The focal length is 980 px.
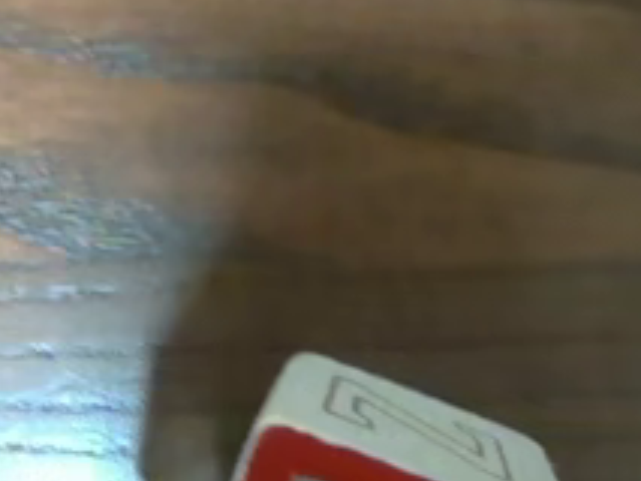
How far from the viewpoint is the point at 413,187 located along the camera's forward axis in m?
0.111

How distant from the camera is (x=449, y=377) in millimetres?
112

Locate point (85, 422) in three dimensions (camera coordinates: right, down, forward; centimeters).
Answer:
(-2.7, 2.1, 11.6)

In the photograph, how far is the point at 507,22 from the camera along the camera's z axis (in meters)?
0.109

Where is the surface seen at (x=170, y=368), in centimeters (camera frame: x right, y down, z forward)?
(-1.7, 1.5, 11.5)

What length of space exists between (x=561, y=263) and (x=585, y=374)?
13mm

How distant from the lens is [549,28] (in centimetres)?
10.8

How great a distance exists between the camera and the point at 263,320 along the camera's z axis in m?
0.113

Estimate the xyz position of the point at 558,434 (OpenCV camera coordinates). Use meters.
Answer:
(0.027, 0.022, 0.111)

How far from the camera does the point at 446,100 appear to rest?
0.110m

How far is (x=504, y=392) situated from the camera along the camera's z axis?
0.112 meters

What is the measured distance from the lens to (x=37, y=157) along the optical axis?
0.114m

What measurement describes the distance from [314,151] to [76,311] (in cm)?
3.3

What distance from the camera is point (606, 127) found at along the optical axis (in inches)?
4.28

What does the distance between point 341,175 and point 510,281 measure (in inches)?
0.89

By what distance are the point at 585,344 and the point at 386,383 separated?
0.075ft

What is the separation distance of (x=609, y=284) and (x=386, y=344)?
0.026 metres

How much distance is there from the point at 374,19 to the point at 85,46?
0.033 metres
